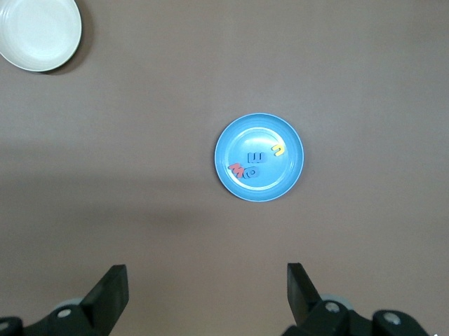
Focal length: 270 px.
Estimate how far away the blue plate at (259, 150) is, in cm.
59.8
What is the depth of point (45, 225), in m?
0.640
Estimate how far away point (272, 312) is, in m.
0.654
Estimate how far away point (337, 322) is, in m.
0.095
